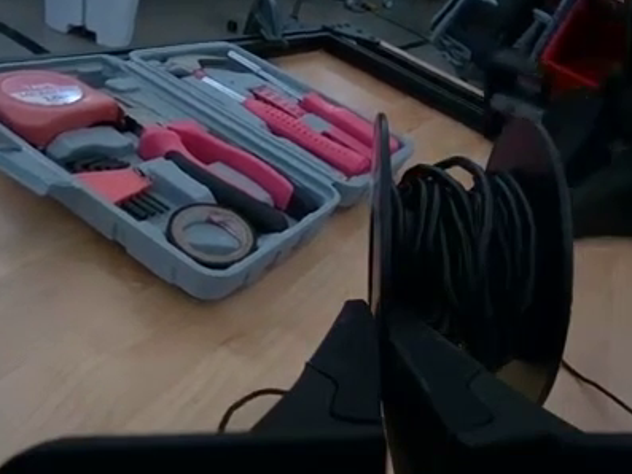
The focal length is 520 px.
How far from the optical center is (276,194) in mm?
307

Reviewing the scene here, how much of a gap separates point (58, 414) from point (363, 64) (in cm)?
53.8

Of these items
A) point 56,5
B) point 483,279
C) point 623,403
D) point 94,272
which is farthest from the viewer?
point 56,5

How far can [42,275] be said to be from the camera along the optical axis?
226 millimetres

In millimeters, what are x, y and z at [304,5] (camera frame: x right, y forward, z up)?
(-71, 3362, 1515)

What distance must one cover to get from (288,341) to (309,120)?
0.710 feet

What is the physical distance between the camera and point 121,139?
29.7 cm

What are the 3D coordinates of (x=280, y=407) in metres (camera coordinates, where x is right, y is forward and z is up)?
(-0.004, 0.064, -0.021)

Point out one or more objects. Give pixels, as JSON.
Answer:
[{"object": "spool", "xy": [379, 248]}, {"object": "wound wire", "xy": [462, 256]}]

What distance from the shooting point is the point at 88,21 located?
2358mm

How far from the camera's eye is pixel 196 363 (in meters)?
0.216

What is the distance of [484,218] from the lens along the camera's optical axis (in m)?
0.129

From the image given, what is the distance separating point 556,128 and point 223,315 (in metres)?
0.187

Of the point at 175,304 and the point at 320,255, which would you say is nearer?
the point at 175,304

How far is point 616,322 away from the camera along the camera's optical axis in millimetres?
352

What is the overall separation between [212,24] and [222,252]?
9.953 ft

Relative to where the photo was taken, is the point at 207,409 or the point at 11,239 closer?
the point at 207,409

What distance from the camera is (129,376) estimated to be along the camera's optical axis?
0.201m
